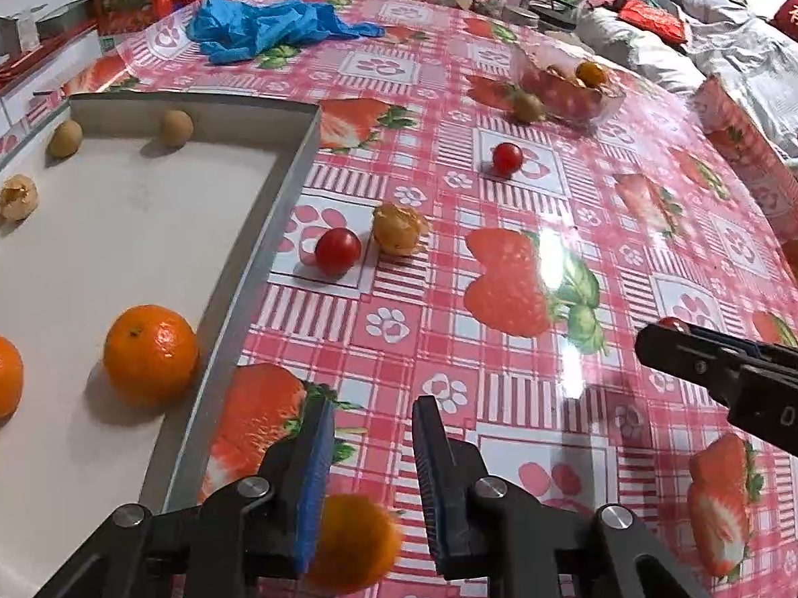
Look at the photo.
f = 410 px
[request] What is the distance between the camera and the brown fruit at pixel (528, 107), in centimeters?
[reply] Somewhere near 31.3 centimeters.
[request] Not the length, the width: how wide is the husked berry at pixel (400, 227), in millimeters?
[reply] Just about 25 millimeters.
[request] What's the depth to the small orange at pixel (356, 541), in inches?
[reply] The camera is 3.9 inches from the small orange at pixel (356, 541).
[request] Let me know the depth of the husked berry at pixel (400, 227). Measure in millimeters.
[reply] 196 millimeters from the camera.
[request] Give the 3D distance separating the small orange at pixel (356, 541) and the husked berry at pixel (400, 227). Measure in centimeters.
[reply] Roughly 14.1 centimeters.
